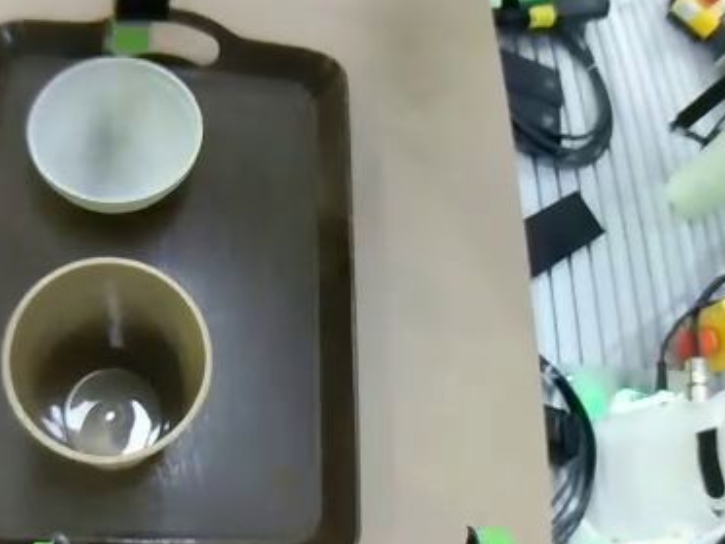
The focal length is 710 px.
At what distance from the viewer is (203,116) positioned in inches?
20.30

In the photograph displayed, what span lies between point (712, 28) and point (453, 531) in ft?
3.106

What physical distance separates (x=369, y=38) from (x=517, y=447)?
365 mm

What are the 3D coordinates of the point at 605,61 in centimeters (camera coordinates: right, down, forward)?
(34.0, -30.0, 93.0)

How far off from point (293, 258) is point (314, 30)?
21.8 cm

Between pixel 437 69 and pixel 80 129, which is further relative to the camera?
pixel 437 69

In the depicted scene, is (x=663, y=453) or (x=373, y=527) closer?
(x=373, y=527)

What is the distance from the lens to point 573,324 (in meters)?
0.735

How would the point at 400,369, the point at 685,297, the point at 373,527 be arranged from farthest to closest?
1. the point at 685,297
2. the point at 400,369
3. the point at 373,527

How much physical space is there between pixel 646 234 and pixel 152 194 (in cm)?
62.8

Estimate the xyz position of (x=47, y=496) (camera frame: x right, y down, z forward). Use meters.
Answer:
(-0.191, 0.133, 0.383)

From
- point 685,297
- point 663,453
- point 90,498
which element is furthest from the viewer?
point 685,297

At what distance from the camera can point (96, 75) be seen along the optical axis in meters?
0.446

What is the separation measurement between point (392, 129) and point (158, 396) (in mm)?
287

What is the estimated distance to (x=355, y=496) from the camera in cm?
42.4

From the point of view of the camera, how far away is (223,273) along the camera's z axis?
18.71 inches

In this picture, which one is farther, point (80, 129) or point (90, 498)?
point (80, 129)

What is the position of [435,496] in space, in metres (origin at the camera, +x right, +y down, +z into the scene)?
(0.052, 0.153, 0.468)

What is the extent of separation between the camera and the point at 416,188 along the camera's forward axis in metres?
0.558

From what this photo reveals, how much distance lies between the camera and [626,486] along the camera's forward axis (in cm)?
60.0

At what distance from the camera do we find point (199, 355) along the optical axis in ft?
0.974

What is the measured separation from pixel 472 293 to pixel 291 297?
0.144 metres

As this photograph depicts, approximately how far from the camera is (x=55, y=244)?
44.3cm
